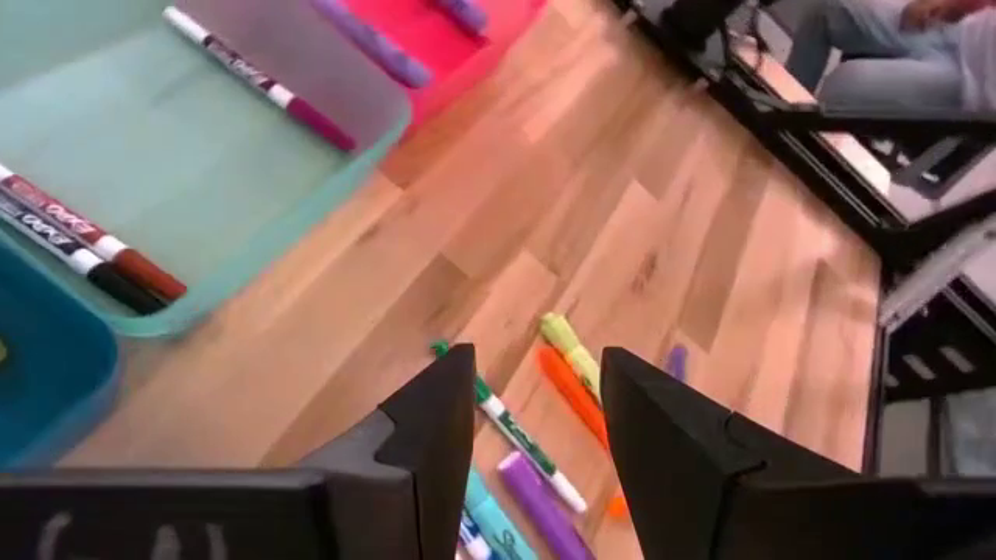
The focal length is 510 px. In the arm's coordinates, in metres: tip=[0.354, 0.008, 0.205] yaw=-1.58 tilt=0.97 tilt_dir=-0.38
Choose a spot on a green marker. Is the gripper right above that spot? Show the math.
Green marker: pixel (492, 406)
Spot straight below the gripper: (344, 490)
Error right in the picture ≈ 0.077 m
Error up in the picture ≈ 0.051 m
Picture right, in the arm's axes = (cos(yaw), sin(yaw)) = (cos(-1.58), sin(-1.58)) = (-0.009, -1.000)
Picture up, in the arm's axes = (-sin(yaw), cos(yaw)) = (1.000, -0.009)
Move = error right × picture right + error up × picture up = 0.077 × (-0.009, -1.000) + 0.051 × (1.000, -0.009) = (0.050, -0.077) m
Goal = tip + move = (0.354, 0.008) + (0.050, -0.077) = (0.404, -0.069) m
Distance to move = √(0.050² + (-0.077)²) = 0.092 m
Lined up (within 0.02 m)? 0.092 ≥ 0.02, so no
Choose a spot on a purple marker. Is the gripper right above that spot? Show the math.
Purple marker: pixel (523, 483)
Spot straight below the gripper: (344, 490)
Error right in the picture ≈ 0.095 m
Error up in the picture ≈ 0.008 m
Picture right, in the arm's axes = (cos(yaw), sin(yaw)) = (cos(-1.58), sin(-1.58)) = (-0.009, -1.000)
Picture up, in the arm's axes = (-sin(yaw), cos(yaw)) = (1.000, -0.009)
Move = error right × picture right + error up × picture up = 0.095 × (-0.009, -1.000) + 0.008 × (1.000, -0.009) = (0.007, -0.095) m
Goal = tip + move = (0.354, 0.008) + (0.007, -0.095) = (0.361, -0.087) m
Distance to move = √(0.007² + (-0.095)²) = 0.095 m
Lined up (within 0.02 m)? 0.095 ≥ 0.02, so no
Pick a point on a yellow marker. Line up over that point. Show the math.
Yellow marker: pixel (554, 327)
Spot straight below the gripper: (344, 490)
Error right in the picture ≈ 0.117 m
Error up in the picture ≈ 0.107 m
Picture right, in the arm's axes = (cos(yaw), sin(yaw)) = (cos(-1.58), sin(-1.58)) = (-0.009, -1.000)
Picture up, in the arm's axes = (-sin(yaw), cos(yaw)) = (1.000, -0.009)
Move = error right × picture right + error up × picture up = 0.117 × (-0.009, -1.000) + 0.107 × (1.000, -0.009) = (0.106, -0.118) m
Goal = tip + move = (0.354, 0.008) + (0.106, -0.118) = (0.460, -0.110) m
Distance to move = √(0.106² + (-0.118)²) = 0.159 m
Lined up before moving (within 0.02 m)? 0.159 ≥ 0.02, so no
